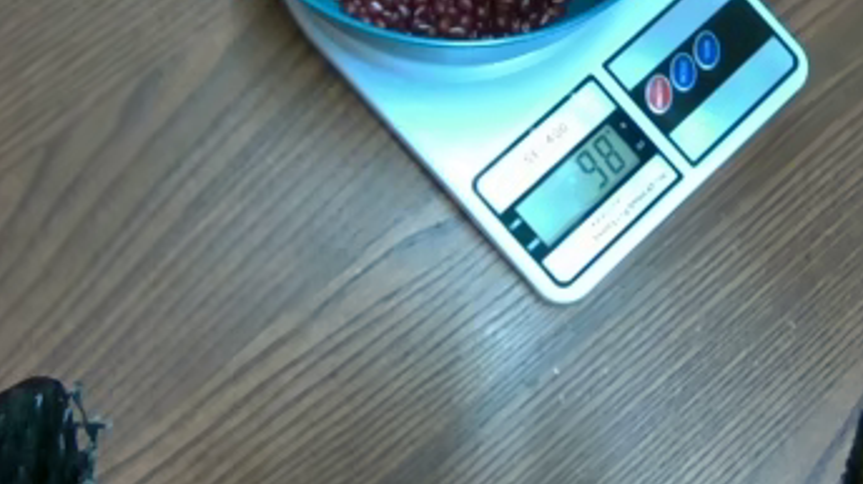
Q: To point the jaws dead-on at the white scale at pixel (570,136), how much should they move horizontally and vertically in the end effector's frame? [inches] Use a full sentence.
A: To center the white scale at pixel (570,136) on the tool axis, the gripper moves 1.5 inches to the right and 2.7 inches down.
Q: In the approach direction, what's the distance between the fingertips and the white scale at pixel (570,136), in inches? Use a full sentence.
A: Measured along the approach axis, the fingertips are short of the white scale at pixel (570,136) by 8.7 inches.
